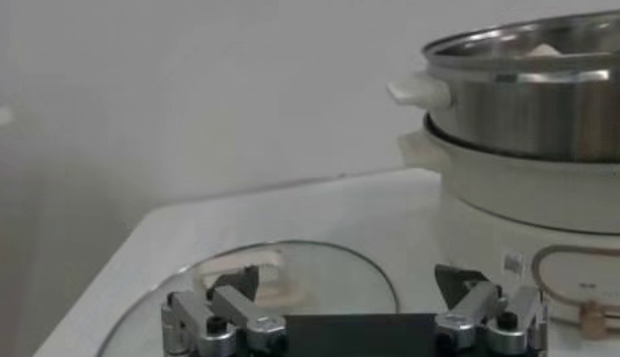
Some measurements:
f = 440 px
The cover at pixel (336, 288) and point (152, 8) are 0.48m apart.
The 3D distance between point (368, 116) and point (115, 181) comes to 0.43m.
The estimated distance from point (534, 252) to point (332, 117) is 0.41m.
